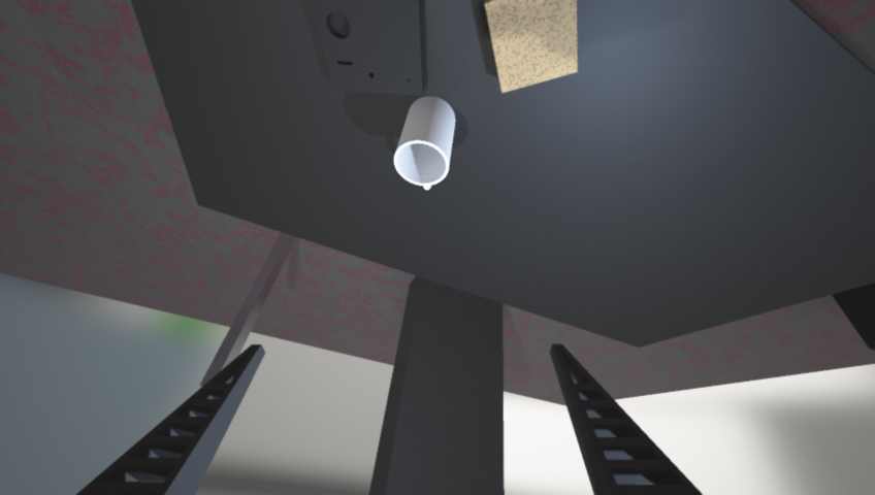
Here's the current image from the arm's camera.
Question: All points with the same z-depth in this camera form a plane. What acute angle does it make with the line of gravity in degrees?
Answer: 36°.

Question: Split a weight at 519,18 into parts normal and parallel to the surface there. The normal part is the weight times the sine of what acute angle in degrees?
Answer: 90°.

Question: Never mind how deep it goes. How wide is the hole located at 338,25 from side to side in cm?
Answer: 3 centimeters.

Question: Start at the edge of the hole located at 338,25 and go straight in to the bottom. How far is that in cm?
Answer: 1 centimeter.

